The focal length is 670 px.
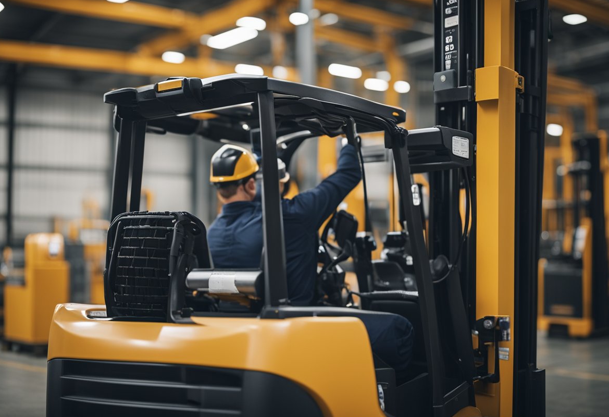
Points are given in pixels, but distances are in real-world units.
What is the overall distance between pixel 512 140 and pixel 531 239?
1.82ft

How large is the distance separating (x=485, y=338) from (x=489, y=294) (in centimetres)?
22

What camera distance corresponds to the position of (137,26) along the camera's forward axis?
54.8 ft

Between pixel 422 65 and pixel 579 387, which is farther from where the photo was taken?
pixel 422 65

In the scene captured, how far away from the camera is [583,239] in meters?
10.1

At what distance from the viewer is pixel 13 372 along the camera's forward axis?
7673 millimetres

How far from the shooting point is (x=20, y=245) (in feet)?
60.5

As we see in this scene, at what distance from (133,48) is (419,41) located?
7.81m

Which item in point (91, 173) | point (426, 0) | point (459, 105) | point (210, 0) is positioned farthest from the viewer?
point (91, 173)

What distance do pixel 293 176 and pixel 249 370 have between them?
9.60 metres

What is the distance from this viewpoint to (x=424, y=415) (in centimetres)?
315

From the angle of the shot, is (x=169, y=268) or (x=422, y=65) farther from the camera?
(x=422, y=65)

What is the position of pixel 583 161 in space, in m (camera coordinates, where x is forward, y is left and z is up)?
(10.13, -4.24, 0.72)

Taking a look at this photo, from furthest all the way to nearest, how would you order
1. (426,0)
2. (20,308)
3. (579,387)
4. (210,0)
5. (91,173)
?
(91,173)
(210,0)
(426,0)
(20,308)
(579,387)

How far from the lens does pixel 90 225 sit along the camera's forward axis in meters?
14.4

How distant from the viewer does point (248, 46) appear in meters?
18.8

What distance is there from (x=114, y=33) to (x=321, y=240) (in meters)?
15.0

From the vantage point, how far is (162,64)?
1338 centimetres

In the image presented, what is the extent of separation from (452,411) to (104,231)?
11725 millimetres

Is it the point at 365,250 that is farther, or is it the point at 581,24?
the point at 581,24

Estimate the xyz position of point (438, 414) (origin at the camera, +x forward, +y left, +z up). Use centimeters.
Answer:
(288, -58, -89)

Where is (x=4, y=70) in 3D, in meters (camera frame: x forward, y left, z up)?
(18.35, 8.26, 3.80)

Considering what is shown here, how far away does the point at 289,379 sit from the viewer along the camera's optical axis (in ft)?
7.84
